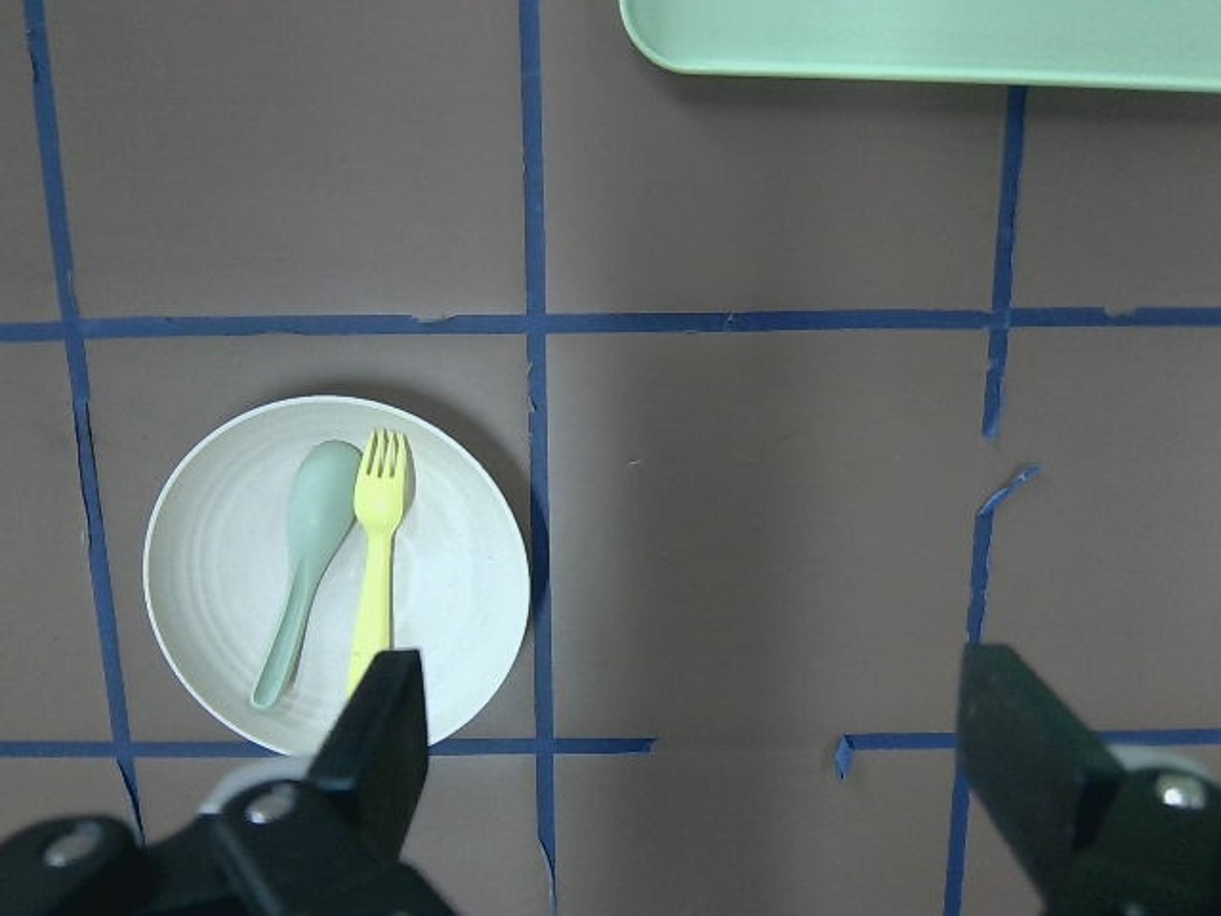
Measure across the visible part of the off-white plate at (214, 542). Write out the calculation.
Actual size ≈ 19.6 cm
Opposite edges: (146, 590), (522, 555)
Size in the image = √((522 - 146)² + (590 - 555)²) = 378 px
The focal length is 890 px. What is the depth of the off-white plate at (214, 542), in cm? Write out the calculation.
Depth = focal length · actual size / size in the image = 890 · 19.6 / 378 = 46.1 cm
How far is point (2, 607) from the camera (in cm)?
49.2
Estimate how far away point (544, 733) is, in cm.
50.8
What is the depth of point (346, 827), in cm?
9.9
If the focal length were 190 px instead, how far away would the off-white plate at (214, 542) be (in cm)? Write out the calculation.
Depth = focal length · actual size / size in the image = 190 · 19.6 / 378 = 9.9 cm
